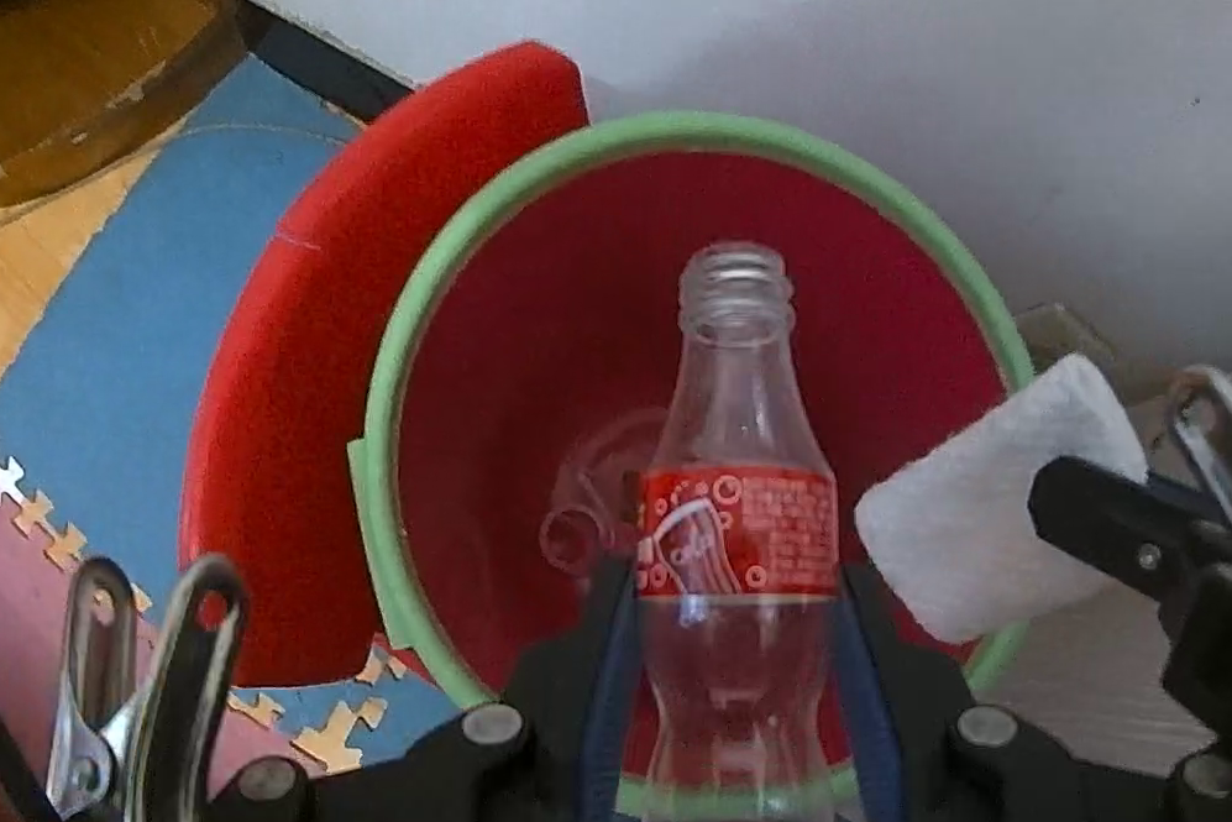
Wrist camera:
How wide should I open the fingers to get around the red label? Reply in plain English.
The breadth of the red label is about 1.9 cm.
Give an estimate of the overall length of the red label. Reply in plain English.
Physically, the red label is about 3.0 cm in length.
